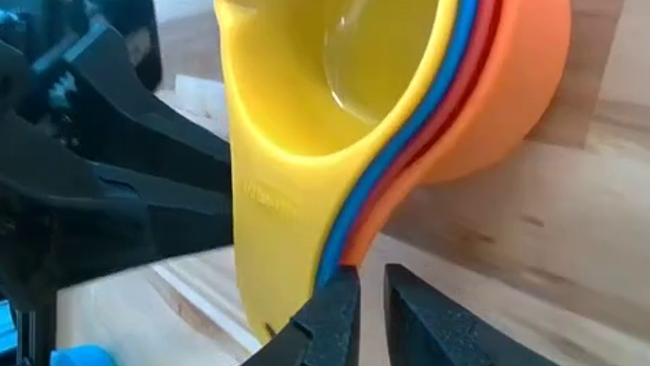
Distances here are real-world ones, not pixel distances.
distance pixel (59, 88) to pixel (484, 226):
145mm
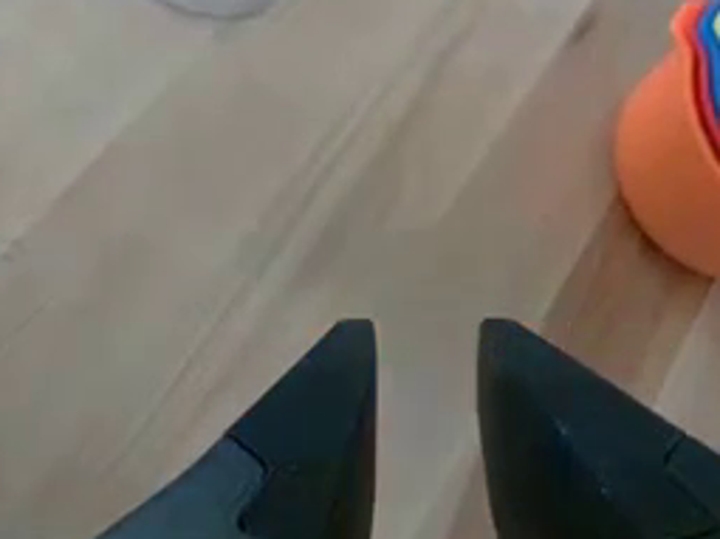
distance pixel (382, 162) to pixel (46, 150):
101mm
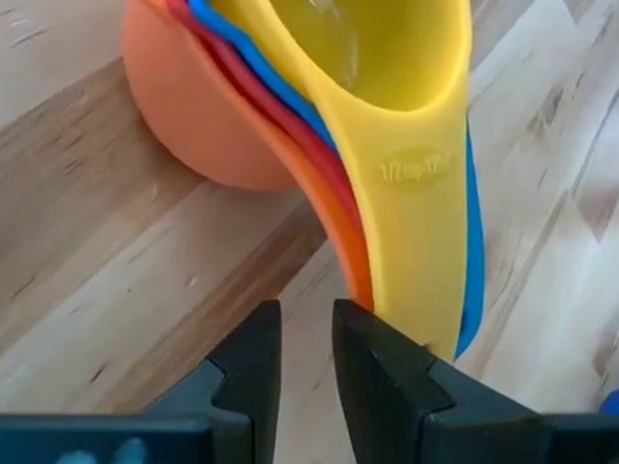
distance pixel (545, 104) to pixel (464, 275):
207mm
